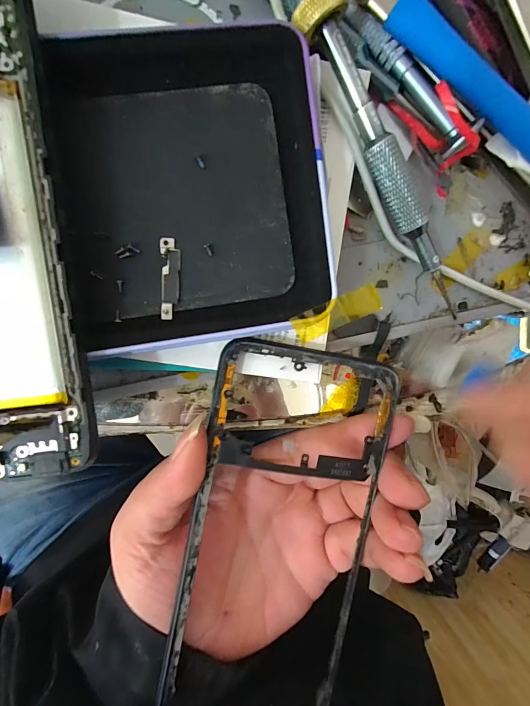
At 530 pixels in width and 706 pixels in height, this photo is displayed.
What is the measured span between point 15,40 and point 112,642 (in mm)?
215

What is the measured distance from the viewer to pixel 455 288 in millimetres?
147

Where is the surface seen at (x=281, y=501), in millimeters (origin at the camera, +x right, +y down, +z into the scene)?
(8, 73, 164)

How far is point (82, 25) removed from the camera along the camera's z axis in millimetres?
106

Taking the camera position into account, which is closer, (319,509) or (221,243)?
(221,243)

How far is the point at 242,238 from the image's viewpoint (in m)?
0.119

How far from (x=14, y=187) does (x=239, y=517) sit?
0.155 m

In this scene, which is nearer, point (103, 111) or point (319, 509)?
point (103, 111)

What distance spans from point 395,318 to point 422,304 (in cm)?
1.4

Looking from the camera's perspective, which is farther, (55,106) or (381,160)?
(381,160)

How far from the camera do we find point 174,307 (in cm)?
11.8

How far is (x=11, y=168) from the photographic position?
0.094 meters

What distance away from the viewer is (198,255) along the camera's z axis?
0.386 feet

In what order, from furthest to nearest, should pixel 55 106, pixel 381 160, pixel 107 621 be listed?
pixel 107 621 > pixel 381 160 > pixel 55 106

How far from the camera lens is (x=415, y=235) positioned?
5.20 inches

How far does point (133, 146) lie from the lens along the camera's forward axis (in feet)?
0.367

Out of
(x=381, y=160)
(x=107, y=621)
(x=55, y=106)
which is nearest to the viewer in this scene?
(x=55, y=106)

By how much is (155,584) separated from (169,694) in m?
0.044

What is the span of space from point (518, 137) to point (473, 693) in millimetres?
730

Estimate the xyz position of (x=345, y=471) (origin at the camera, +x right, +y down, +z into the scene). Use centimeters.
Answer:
(3.3, 4.8, 13.5)

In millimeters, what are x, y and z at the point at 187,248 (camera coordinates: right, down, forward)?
(-27, -37, 117)

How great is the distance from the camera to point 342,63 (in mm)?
114

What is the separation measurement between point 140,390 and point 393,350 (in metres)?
0.112
